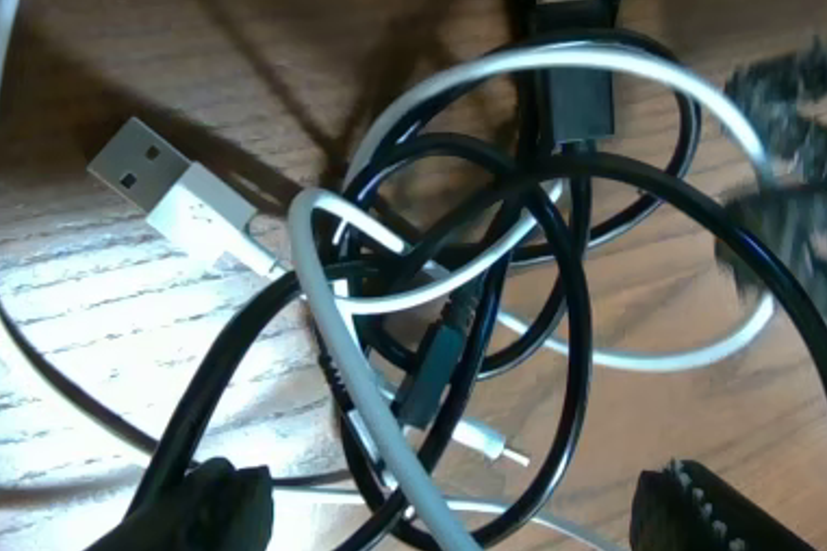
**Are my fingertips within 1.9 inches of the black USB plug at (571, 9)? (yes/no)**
no

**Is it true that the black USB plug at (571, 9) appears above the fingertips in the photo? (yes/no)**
yes

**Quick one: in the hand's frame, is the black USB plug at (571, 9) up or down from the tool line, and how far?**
2.1 inches up

